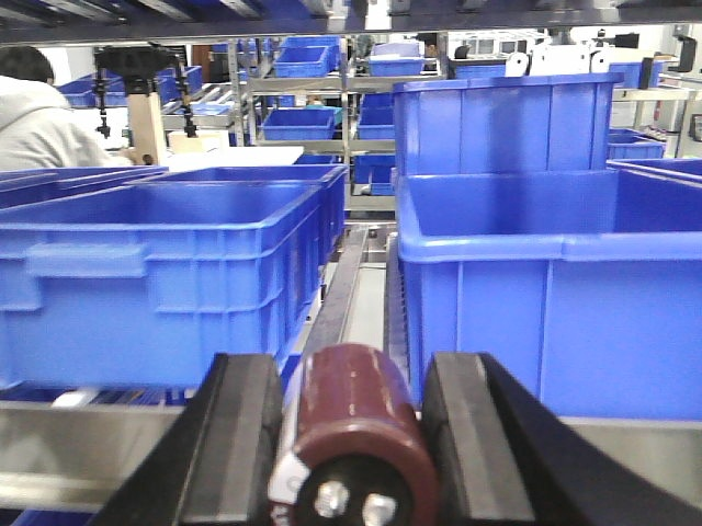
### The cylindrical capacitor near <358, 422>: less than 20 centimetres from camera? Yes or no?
Yes.

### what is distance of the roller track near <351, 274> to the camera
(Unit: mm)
897 millimetres.

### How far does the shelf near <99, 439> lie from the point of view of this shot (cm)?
44.8 centimetres.

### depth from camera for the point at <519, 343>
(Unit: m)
0.426 metres.

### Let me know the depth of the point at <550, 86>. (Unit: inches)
31.4 inches.

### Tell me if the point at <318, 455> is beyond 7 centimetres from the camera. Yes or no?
Yes.

